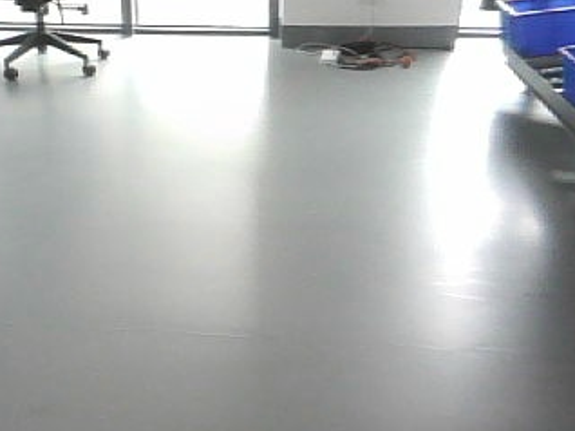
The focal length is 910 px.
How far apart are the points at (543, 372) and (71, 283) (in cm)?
109.9
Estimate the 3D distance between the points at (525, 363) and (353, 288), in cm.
45.3
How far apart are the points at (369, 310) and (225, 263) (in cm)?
42.9
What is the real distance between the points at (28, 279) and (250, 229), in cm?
64.7
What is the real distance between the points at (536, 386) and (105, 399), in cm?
83.1
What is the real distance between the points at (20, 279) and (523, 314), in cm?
121.2
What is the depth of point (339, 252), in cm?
242.3
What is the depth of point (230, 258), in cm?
232.5
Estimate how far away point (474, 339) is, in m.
1.941
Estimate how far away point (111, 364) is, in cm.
188.3
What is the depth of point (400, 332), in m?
1.956
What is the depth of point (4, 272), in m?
2.255
